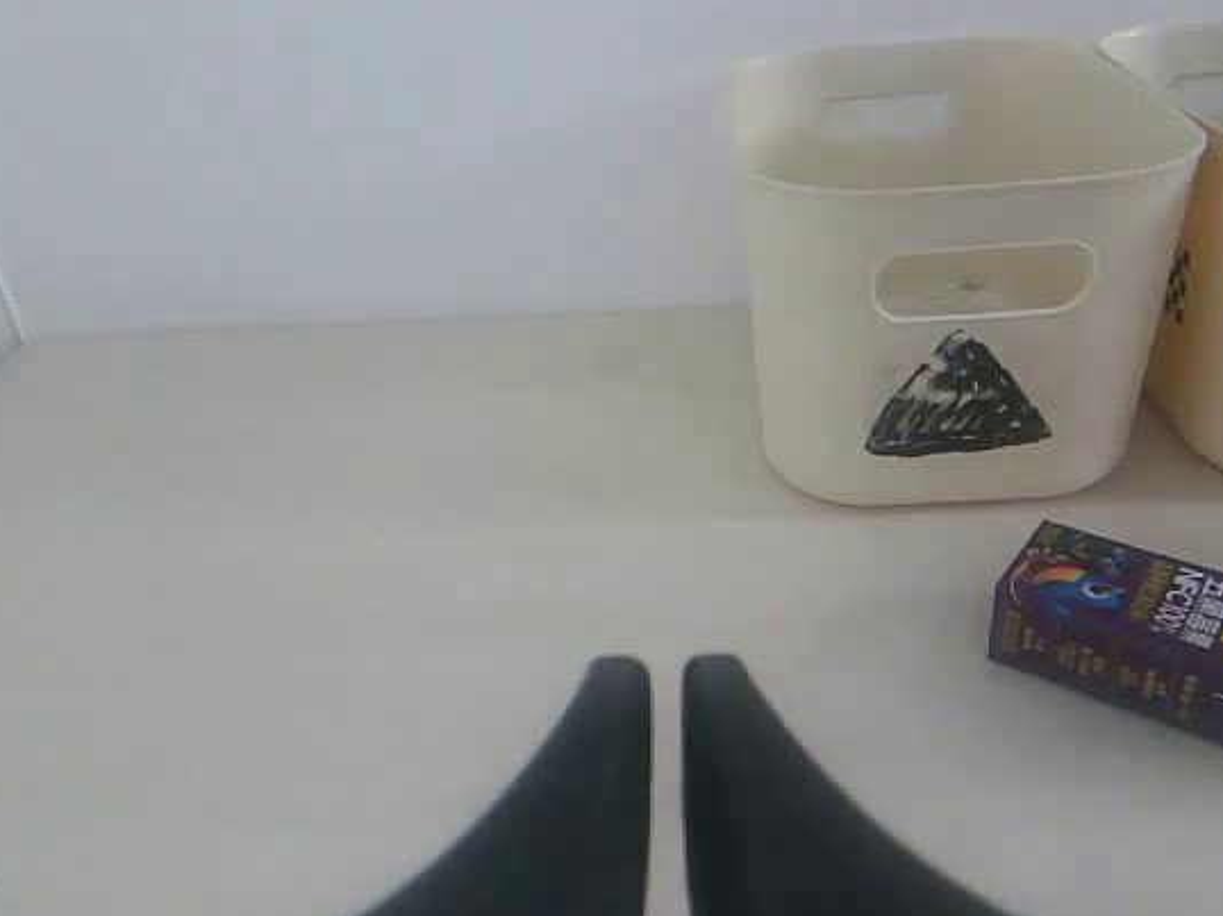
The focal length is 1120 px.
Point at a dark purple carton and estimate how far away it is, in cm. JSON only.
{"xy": [1183, 642], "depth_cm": 35.6}
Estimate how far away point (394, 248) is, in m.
0.694
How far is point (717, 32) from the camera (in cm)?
61.6
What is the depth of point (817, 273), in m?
0.425
